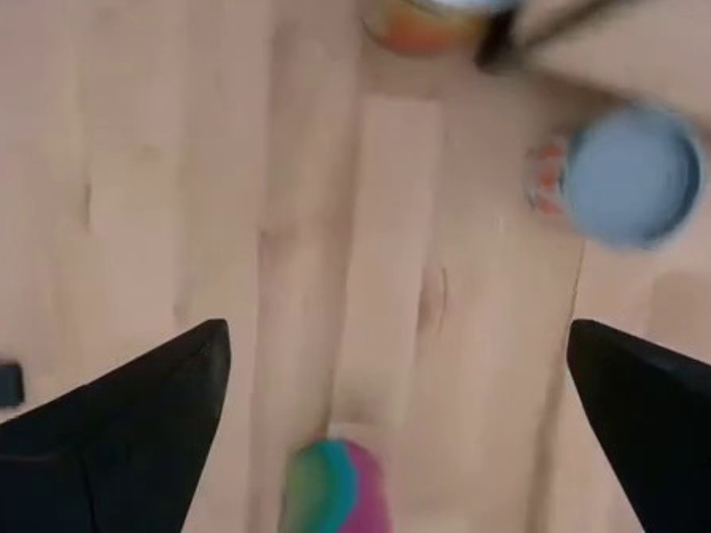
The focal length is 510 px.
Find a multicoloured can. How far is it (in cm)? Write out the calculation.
Pixel: (339, 478)
Edge pixels: (285, 485), (382, 485)
Size in the image = 382 - 285 = 97 px
Actual size ≈ 5.4 cm
Depth = focal length · actual size / size in the image = 510 · 5.4 / 97 = 28.4 cm
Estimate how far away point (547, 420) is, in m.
0.319
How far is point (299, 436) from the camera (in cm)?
31.1
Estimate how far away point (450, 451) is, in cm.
31.9
